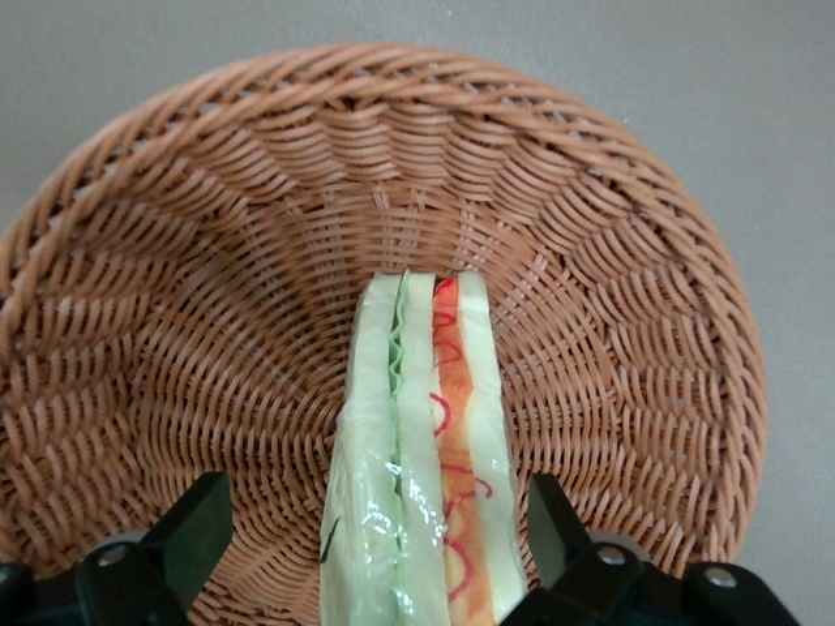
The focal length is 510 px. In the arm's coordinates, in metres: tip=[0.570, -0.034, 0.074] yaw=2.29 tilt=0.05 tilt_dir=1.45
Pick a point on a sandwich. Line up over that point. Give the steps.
Sandwich: at (424, 457)
Where the gripper would land: (383, 481)
Gap right in the image ≈ 0.013 m
Gap up in the image ≈ 0.012 m
Image right, in the arm's axes = (cos(yaw), sin(yaw)) = (cos(2.29), sin(2.29)) = (-0.659, 0.752)
Image up, in the arm's axes = (-sin(yaw), cos(yaw)) = (-0.752, -0.659)
Move = gap right × image right + gap up × image up = 0.013 × (-0.659, 0.752) + 0.012 × (-0.752, -0.659) = (-0.018, 0.002) m
Target = tip + move = (0.570, -0.034) + (-0.018, 0.002) = (0.552, -0.032) m
Length of the move = √((-0.018)² + 0.002²) = 0.018 m
Lined up before the move (within 0.02 m)? 0.018 < 0.02, so yes
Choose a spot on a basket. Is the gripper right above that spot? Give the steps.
Basket: at (196, 327)
Where the gripper would land: (383, 481)
Gap right in the image ≈ -0.080 m
Gap up in the image ≈ 0.038 m
Image right, in the arm's axes = (cos(yaw), sin(yaw)) = (cos(2.29), sin(2.29)) = (-0.659, 0.752)
Image up, in the arm's axes = (-sin(yaw), cos(yaw)) = (-0.752, -0.659)
Move = gap right × image right + gap up × image up = -0.080 × (-0.659, 0.752) + 0.038 × (-0.752, -0.659) = (0.024, -0.085) m
Target = tip + move = (0.570, -0.034) + (0.024, -0.085) = (0.594, -0.119) m
Length of the move = √(0.024² + (-0.085)²) = 0.088 m
Lined up (within 0.02 m)? 0.088 ≥ 0.02, so no
